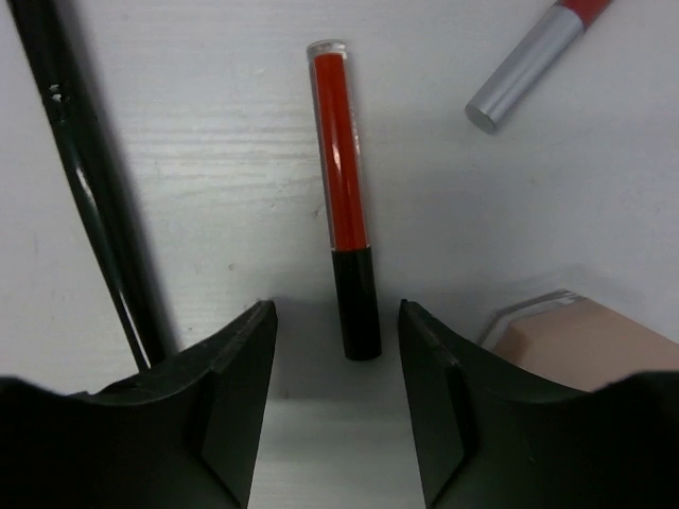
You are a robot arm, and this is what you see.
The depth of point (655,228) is 0.146m.
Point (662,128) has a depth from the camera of 0.141m.
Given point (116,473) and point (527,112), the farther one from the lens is point (527,112).
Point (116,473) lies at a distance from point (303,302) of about 0.100m.
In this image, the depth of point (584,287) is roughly 0.149m.
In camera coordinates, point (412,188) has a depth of 0.145m.
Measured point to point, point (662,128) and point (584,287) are 0.060m apart.
